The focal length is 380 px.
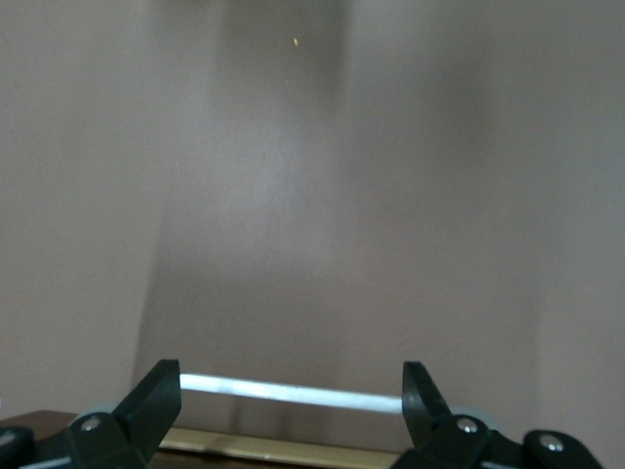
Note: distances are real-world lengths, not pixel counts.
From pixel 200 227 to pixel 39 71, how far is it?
0.225m

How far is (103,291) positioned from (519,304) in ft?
1.201

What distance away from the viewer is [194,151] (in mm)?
353

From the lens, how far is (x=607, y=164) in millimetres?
346

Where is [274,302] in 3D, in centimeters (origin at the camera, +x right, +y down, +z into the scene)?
(-3.3, 5.9, 33.0)

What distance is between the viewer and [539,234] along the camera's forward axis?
33.6 cm

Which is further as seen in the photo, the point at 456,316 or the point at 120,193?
the point at 120,193

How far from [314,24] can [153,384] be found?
359 mm

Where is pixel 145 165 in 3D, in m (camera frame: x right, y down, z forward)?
(-0.155, -0.063, 0.351)

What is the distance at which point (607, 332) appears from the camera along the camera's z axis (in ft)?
1.057

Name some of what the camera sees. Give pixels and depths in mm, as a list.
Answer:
- handle bar (292, 393): 316 mm

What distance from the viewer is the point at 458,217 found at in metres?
0.340

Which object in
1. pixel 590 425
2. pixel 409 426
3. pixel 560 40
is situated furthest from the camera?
pixel 560 40

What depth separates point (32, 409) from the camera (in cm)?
31.8

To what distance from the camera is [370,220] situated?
0.340 metres

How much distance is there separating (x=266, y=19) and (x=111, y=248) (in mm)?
264

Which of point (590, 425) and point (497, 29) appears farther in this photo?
point (497, 29)

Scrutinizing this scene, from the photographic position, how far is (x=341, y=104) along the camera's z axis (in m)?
0.358
